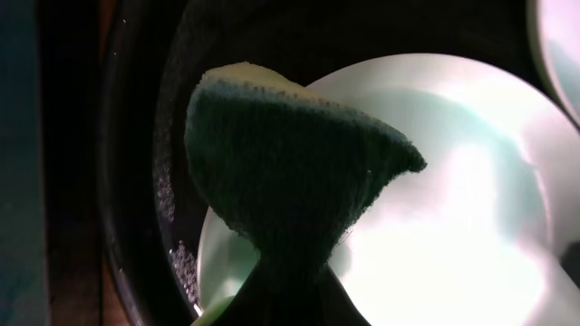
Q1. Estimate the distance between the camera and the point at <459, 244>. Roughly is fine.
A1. 15 centimeters

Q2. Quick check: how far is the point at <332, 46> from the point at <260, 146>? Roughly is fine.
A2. 8 centimeters

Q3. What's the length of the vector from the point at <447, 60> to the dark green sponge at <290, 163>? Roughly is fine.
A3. 11 centimeters

